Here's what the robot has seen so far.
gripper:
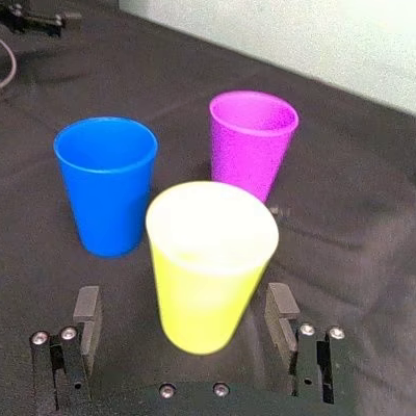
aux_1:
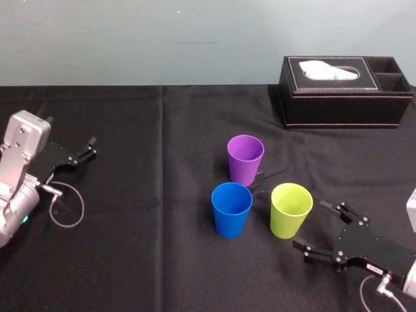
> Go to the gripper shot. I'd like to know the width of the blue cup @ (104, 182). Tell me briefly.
About 5.5 cm, judging by the image.
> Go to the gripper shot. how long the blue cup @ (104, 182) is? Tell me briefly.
Approximately 9.3 cm.
